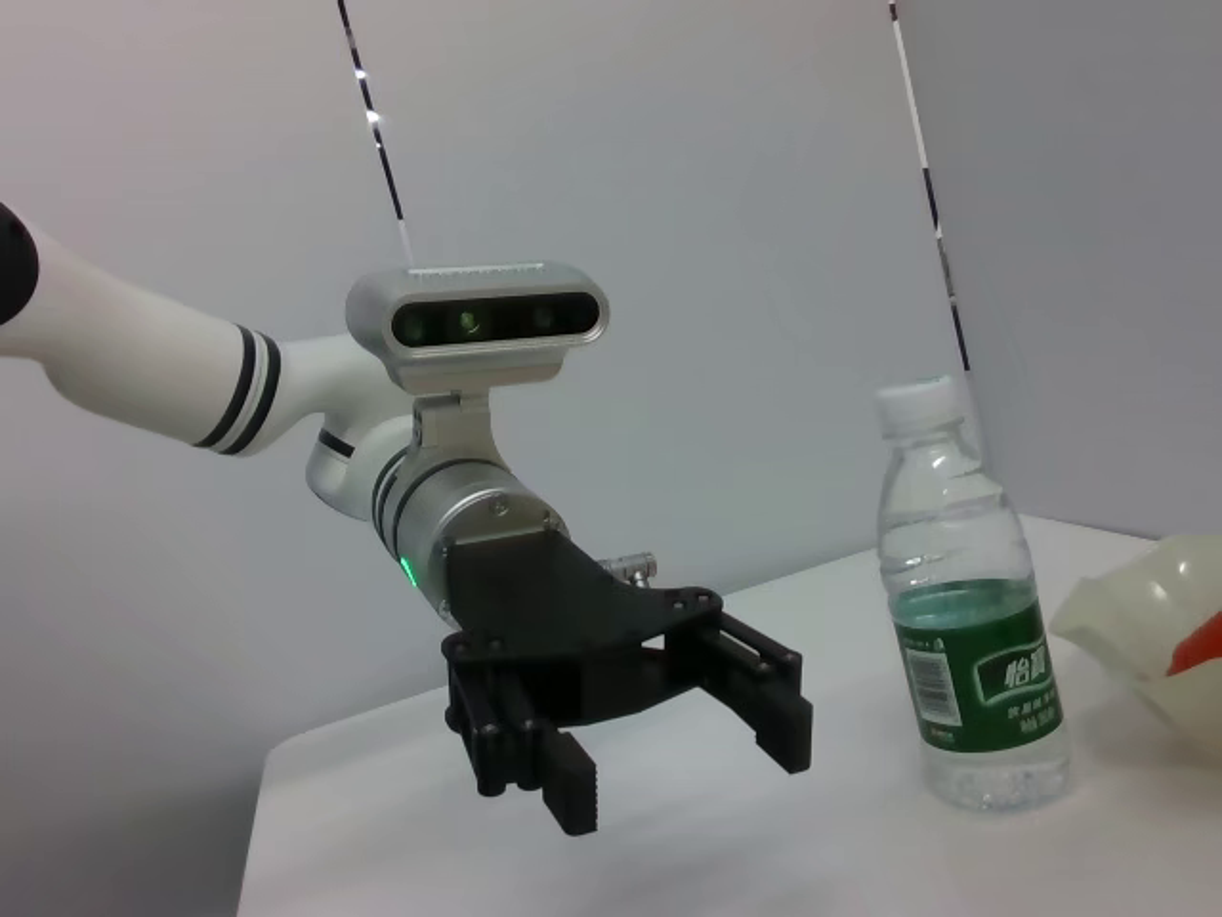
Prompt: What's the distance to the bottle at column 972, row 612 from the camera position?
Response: 46.5 cm

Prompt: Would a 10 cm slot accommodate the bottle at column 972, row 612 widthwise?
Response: yes

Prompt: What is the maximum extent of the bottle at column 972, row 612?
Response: 17.7 cm

